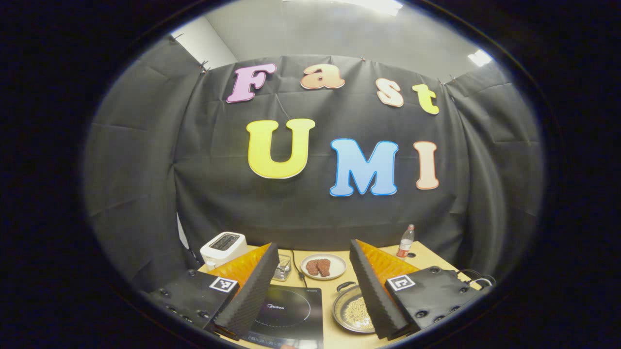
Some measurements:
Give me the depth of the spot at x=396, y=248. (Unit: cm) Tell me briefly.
The depth of the spot at x=396, y=248 is 73.5 centimetres.
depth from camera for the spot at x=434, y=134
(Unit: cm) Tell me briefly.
Relative to the camera, the spot at x=434, y=134 sits at a depth of 74.1 centimetres.
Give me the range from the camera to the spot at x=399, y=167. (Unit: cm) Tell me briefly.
The camera sees the spot at x=399, y=167 at a depth of 74.8 centimetres.
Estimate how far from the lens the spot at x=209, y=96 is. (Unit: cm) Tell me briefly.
Relative to the camera, the spot at x=209, y=96 sits at a depth of 72.1 centimetres.
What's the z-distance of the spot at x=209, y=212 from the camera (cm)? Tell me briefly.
Looking through the camera, the spot at x=209, y=212 is about 75.0 centimetres away.
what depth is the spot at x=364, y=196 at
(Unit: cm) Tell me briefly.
The spot at x=364, y=196 sits 75.9 centimetres from the camera.
